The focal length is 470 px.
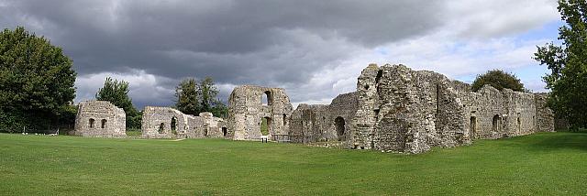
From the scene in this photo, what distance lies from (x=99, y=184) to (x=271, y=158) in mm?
9041

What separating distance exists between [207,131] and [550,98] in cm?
3555

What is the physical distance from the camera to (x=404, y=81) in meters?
23.5

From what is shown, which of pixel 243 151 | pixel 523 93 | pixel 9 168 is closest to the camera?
pixel 9 168

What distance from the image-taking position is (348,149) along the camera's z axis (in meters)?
23.8

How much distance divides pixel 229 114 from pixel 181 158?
2291 centimetres

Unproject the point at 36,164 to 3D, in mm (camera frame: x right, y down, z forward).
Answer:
(-8070, 2086, 14625)

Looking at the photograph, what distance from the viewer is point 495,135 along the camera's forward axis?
118 ft

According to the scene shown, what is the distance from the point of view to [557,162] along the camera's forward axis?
15.9 meters

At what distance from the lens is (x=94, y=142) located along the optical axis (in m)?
26.9

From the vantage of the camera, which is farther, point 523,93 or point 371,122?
point 523,93

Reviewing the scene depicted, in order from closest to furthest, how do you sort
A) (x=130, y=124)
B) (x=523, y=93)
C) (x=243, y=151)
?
(x=243, y=151) → (x=523, y=93) → (x=130, y=124)

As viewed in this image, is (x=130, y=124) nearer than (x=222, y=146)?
No

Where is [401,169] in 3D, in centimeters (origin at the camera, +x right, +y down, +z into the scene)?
(361, 241, 1561)

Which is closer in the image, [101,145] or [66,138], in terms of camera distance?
[101,145]

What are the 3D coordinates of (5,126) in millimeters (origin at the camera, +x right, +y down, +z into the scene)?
(-25920, 2604, 42031)

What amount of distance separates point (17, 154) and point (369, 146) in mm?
15448

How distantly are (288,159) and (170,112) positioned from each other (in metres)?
31.0

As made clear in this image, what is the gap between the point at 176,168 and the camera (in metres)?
16.2

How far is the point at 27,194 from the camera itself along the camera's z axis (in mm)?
9781

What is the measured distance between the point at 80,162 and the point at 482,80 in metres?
53.0

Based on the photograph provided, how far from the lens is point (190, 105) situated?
67.2 m

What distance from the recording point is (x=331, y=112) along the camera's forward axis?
4100 centimetres
